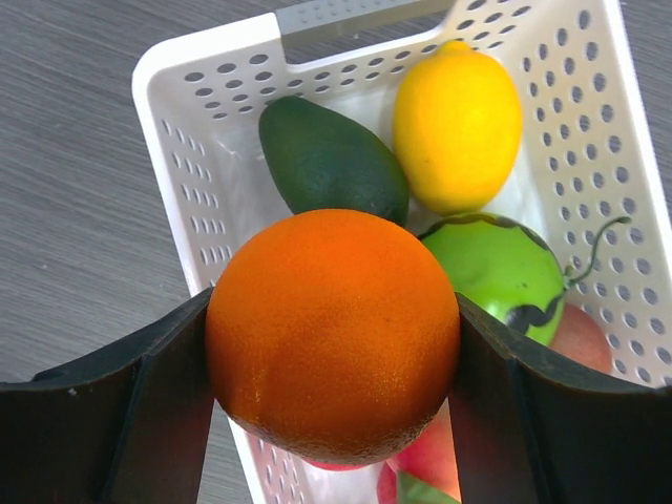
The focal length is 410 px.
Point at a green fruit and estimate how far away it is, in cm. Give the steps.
Location: (328, 163)
Opposite edges: (264, 152), (400, 166)
Size in the image = √((400 - 264)² + (166 - 152)²) = 137 px
Actual size ≈ 7.1 cm
Depth = focal length · actual size / size in the image = 410 · 7.1 / 137 = 21.2 cm
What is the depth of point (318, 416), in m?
0.096
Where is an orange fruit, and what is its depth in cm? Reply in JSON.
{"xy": [332, 319], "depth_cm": 9.9}
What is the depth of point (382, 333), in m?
0.099
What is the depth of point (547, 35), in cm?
20.5
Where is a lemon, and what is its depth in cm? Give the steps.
Location: (458, 110)
Opposite edges: (393, 128), (522, 128)
Size in the image = 522 - 393 = 129 px
Actual size ≈ 6.4 cm
Depth = focal length · actual size / size in the image = 410 · 6.4 / 129 = 20.3 cm
